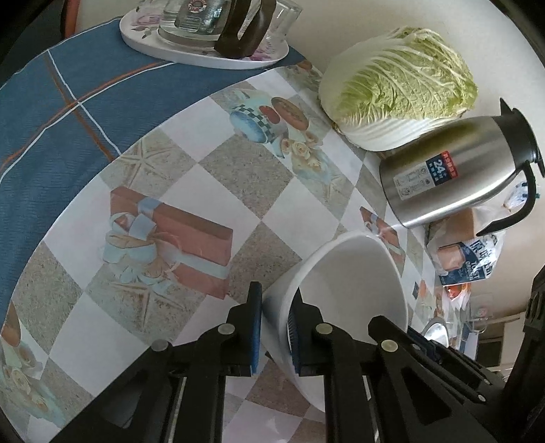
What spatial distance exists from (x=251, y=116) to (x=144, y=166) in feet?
0.38

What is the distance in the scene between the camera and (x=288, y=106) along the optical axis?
0.760 feet

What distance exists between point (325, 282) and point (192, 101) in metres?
0.20

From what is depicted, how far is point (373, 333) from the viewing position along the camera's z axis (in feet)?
0.43

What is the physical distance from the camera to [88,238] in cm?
9.9

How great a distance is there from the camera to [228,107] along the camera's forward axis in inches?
7.26

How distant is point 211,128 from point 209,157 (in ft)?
0.10

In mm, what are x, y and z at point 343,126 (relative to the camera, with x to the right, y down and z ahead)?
(90, -122, 244)

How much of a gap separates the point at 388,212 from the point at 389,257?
0.17 m

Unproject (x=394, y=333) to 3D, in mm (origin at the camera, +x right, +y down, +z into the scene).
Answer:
(85, 76, 116)

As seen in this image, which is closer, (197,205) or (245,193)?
(197,205)

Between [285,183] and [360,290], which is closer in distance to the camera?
[360,290]

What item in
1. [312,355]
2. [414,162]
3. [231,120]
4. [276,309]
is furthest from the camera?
[414,162]

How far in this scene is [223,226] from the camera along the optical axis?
0.15 metres

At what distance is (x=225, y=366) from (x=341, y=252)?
107 millimetres

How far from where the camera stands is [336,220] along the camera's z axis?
8.33 inches

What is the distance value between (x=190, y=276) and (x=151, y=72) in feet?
0.67

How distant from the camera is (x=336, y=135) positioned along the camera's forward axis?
263mm

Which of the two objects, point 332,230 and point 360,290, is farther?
point 332,230

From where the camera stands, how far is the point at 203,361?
5.6 cm

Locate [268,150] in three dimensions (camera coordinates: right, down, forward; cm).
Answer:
(-0.4, -6.7, 19.3)

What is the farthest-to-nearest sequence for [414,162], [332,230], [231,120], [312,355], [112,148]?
[414,162]
[332,230]
[231,120]
[112,148]
[312,355]

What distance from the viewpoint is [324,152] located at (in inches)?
9.32
